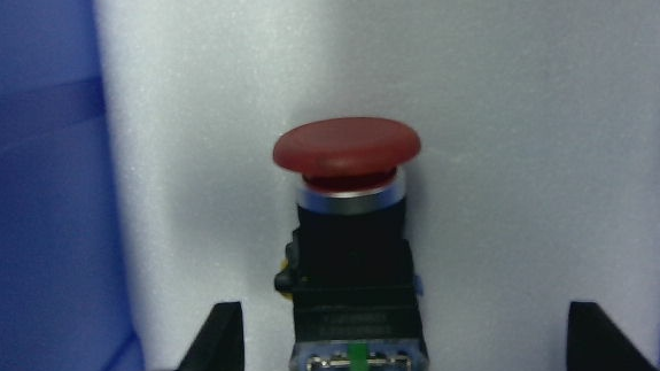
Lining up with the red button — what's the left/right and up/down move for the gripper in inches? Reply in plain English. 0.9 inches to the left and 2.1 inches up to line up with the red button.
